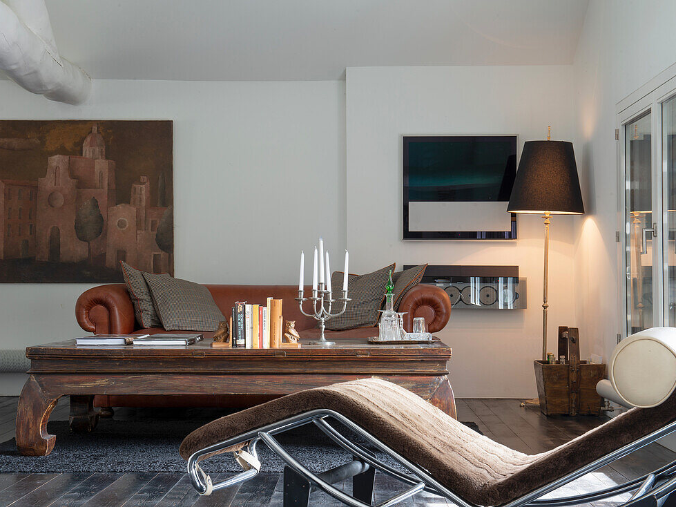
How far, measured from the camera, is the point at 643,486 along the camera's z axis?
4.45 ft

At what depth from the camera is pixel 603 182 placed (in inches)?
170

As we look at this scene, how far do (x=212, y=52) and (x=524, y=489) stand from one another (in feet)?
14.2

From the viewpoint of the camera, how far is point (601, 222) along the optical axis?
14.2ft

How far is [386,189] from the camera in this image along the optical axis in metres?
5.00

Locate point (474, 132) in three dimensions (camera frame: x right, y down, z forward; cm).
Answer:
(102, -91, 497)

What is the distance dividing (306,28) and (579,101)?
2.04 meters

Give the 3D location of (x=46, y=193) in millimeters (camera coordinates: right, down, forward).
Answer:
(-2239, -459, 5113)

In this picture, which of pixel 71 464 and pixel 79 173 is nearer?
pixel 71 464

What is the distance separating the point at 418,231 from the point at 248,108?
5.40 feet

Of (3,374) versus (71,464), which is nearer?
(71,464)

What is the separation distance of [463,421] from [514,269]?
1.36m

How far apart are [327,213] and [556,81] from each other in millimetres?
1991

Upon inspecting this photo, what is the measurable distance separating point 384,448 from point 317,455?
167cm

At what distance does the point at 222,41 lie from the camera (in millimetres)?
4885

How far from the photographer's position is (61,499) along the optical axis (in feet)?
8.16

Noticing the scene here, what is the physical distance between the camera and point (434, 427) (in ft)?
5.68

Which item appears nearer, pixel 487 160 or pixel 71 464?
pixel 71 464

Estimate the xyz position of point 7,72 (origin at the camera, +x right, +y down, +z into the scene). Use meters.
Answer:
(-2.05, -1.12, 4.13)

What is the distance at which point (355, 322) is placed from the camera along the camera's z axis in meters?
4.16

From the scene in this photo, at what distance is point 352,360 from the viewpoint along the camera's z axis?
3009 millimetres
